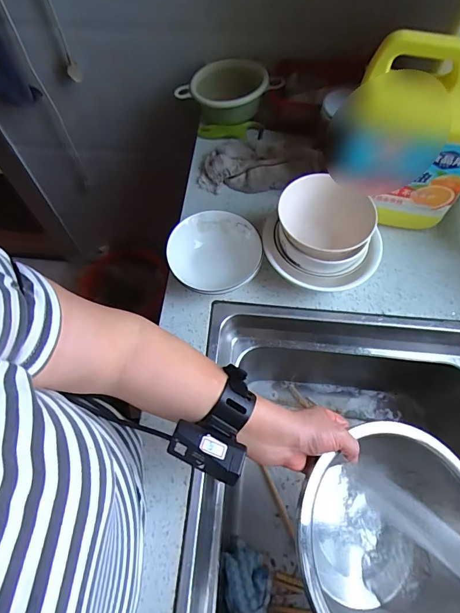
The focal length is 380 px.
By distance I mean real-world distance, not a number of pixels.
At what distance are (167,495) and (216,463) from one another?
158 mm

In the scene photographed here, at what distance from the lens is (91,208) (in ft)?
3.828

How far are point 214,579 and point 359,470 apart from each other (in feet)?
0.741

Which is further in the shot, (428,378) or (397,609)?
(428,378)

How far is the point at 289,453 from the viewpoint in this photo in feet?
1.329

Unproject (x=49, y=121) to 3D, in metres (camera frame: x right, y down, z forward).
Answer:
(-0.423, -0.434, 0.876)

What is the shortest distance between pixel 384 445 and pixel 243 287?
28.4 cm

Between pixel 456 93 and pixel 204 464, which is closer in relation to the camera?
pixel 204 464

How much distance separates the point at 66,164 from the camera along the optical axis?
39.97 inches

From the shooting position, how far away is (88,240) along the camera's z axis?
1295mm

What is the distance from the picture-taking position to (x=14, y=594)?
19.1cm

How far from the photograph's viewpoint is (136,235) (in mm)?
1258

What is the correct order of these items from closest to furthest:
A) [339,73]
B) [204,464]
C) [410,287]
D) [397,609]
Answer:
[204,464] < [397,609] < [410,287] < [339,73]

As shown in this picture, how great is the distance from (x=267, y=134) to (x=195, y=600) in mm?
725

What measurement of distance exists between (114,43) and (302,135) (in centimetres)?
41.1

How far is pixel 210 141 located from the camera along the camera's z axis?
2.368 ft

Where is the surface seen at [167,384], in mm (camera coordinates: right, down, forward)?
(-59, 73, 364)

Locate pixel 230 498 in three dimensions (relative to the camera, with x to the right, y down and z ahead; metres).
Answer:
(0.001, 0.333, 0.684)

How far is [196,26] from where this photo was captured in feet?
2.371

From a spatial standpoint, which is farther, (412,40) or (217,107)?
(217,107)

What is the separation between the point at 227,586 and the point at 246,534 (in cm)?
8.0

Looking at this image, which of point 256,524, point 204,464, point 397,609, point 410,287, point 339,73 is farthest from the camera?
point 339,73

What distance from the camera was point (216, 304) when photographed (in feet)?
1.875
